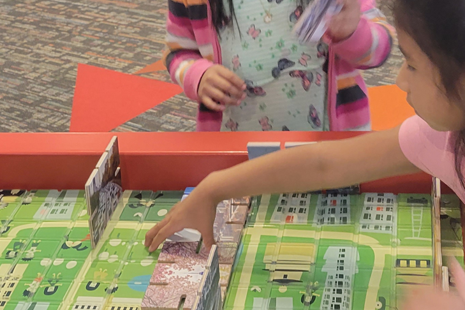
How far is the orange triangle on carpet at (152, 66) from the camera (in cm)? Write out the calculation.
Endpoints: (135, 72), (165, 66)
Real size ≈ 9.5 cm
Apparent size = √((165 − 135)² + (72 − 66)²) = 31 px
Focal length ≈ 870 px
Depth = focal length × real size ÷ apparent size = 870 × 9.5 ÷ 31 = 266.6 cm
